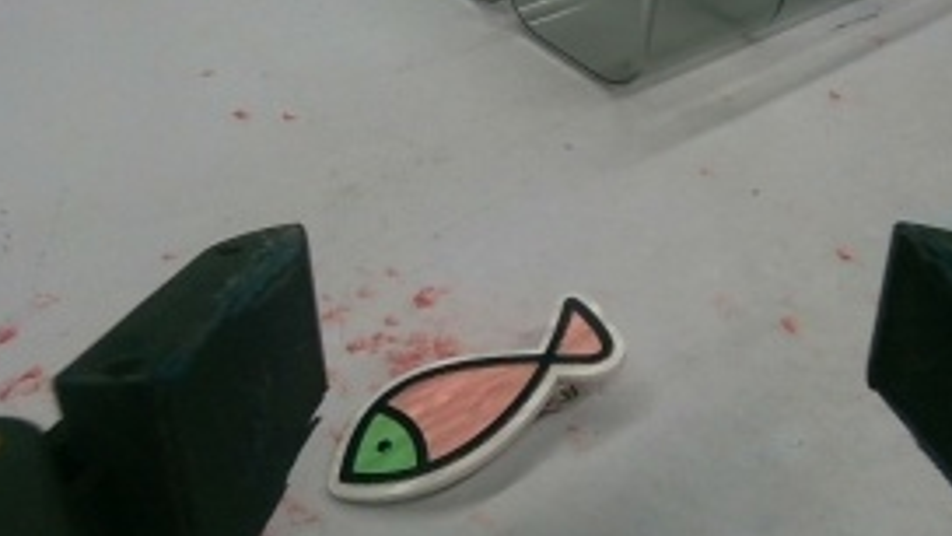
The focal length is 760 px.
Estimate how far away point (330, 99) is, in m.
0.205
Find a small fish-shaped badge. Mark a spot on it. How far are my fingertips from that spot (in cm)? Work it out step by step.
Where the fingertips would meet: at (593, 286), depth ≈ 10.8 cm
Small fish-shaped badge: at (453, 411), depth ≈ 13.6 cm
Forward = object depth − fingertip depth = 13.6 − 10.8 = 2.8 cm
Right of the fingertips ≈ -2.4 cm
Down from the fingertips ≈ 2.1 cm
Distance = √(forward² + right² + down²) = √(2.8² + (-2.4)² + 2.1²) = 4.2 cm
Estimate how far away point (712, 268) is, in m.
0.173
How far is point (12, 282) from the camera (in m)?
0.154
